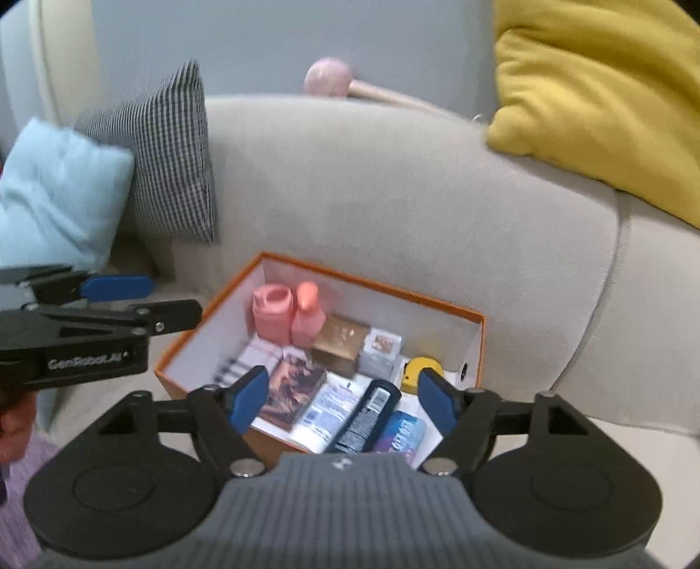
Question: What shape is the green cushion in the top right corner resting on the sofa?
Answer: That cushion is yellow, not green.

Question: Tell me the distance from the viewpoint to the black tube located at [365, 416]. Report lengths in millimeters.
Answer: 354 mm.

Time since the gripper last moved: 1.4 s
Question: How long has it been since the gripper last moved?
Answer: It has been 1.4 s since the gripper last moved.

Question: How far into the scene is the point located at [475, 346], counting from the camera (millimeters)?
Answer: 344 mm.

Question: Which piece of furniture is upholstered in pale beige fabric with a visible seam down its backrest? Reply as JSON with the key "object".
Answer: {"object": "sofa"}

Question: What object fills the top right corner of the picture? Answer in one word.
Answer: Cushion

